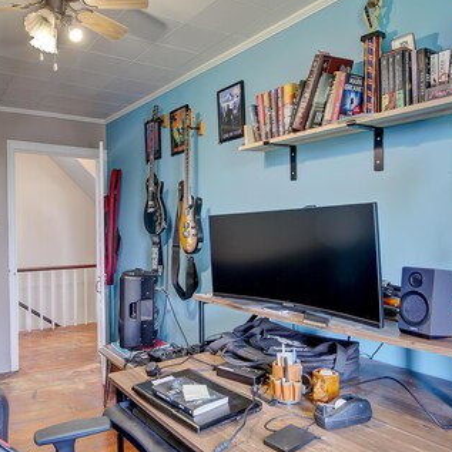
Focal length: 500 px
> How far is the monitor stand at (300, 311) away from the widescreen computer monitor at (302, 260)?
The monitor stand at (300, 311) and the widescreen computer monitor at (302, 260) sit about 0.20 meters from each other.
